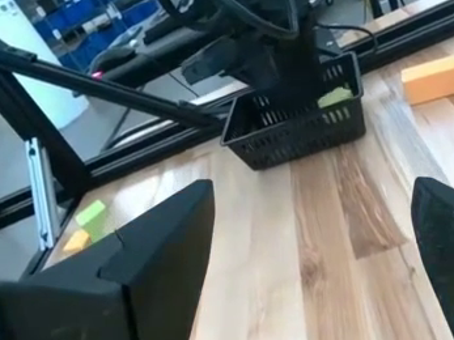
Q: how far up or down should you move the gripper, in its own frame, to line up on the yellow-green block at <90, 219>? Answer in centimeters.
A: 17.5 down
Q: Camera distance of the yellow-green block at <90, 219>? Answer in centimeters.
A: 41.4
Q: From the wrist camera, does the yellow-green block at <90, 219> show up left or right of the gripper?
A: left
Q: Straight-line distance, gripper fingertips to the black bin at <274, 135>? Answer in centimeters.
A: 31.6
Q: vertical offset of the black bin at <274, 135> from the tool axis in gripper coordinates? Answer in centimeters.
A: 10.2 down
